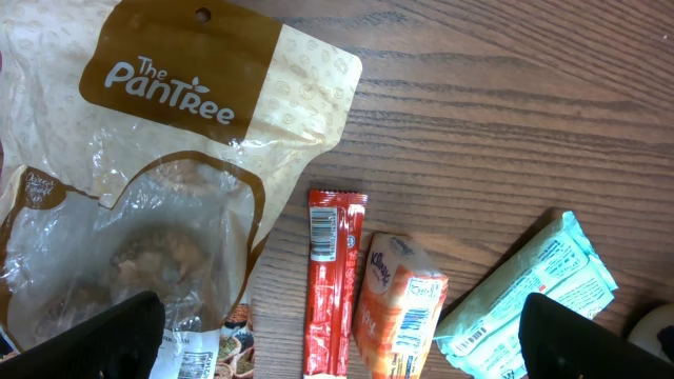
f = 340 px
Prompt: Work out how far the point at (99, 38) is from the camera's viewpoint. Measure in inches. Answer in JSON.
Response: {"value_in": 5.6}

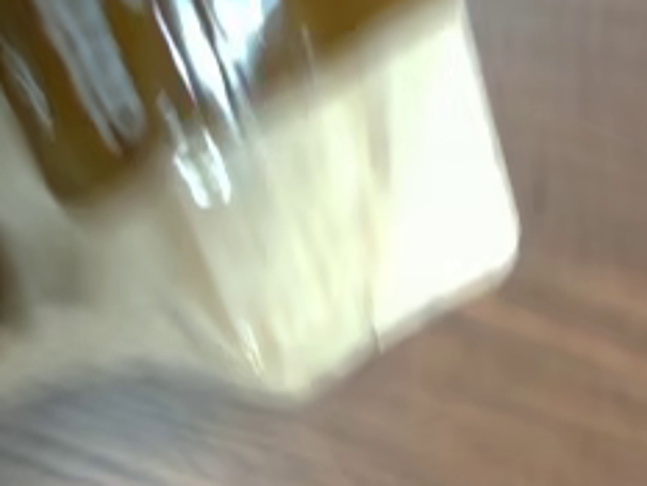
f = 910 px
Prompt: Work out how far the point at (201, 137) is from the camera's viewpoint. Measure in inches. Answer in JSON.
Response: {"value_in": 5.2}

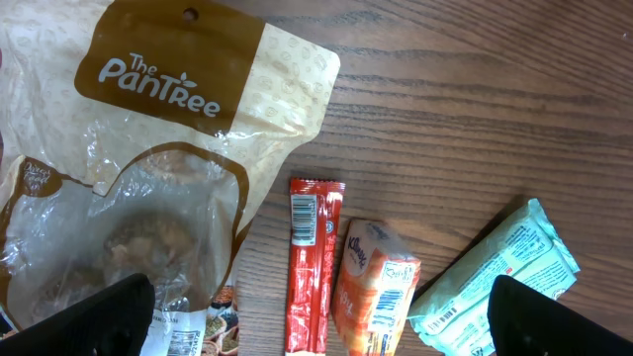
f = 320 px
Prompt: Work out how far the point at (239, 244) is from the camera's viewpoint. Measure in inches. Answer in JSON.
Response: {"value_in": 7.8}

